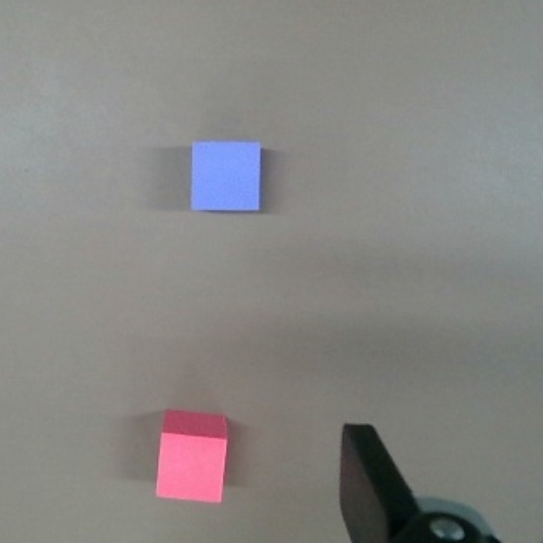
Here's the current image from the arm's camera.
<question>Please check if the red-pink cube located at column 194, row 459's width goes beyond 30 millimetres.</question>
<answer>Yep.</answer>
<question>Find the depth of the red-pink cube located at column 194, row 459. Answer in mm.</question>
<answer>About 570 millimetres.</answer>
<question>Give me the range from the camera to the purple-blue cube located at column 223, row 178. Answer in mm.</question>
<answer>About 555 millimetres.</answer>
